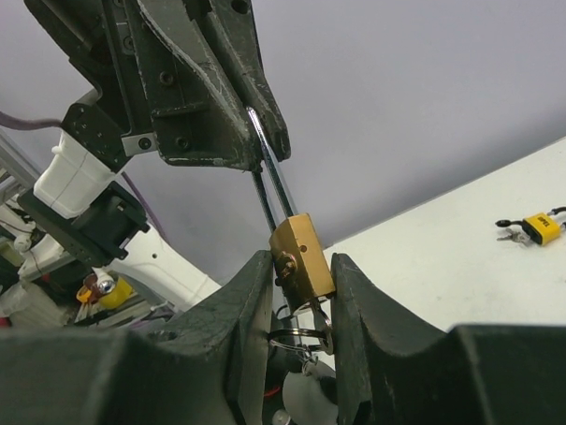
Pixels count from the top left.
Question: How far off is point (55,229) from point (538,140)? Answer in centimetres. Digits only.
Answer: 87.7

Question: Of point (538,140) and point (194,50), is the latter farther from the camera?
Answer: nope

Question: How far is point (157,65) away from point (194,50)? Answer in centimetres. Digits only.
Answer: 3.8

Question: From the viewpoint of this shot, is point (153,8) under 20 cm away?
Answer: yep

